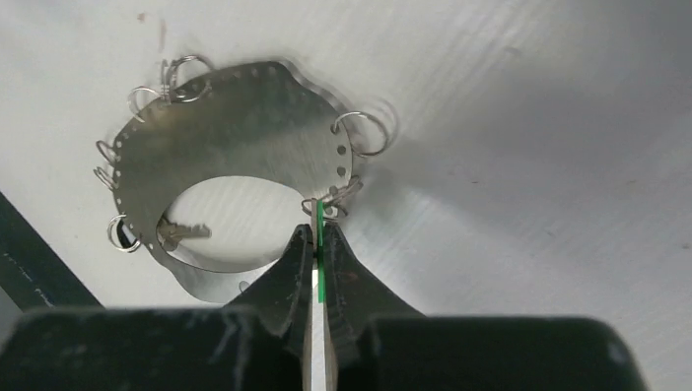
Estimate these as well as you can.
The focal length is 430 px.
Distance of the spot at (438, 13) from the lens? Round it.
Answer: 0.15 meters
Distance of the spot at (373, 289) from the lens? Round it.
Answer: 0.09 meters
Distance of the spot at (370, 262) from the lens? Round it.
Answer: 0.20 meters
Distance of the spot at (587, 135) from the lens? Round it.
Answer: 0.14 meters
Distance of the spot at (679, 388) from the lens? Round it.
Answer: 0.16 meters
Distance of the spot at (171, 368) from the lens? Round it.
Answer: 0.03 meters
